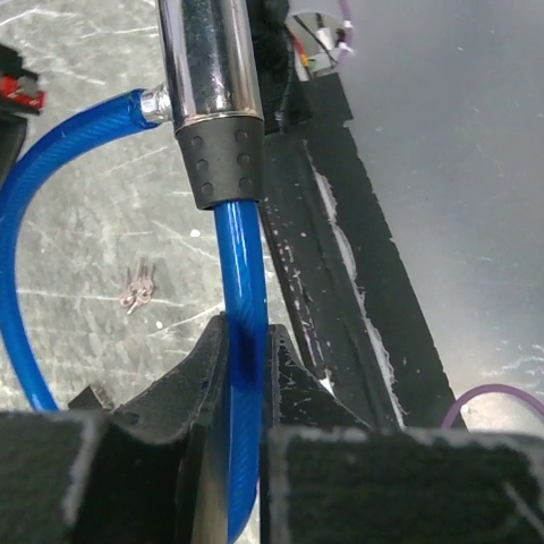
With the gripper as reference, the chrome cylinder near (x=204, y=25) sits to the left.
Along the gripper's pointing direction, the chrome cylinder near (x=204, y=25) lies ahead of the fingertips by 2 inches.
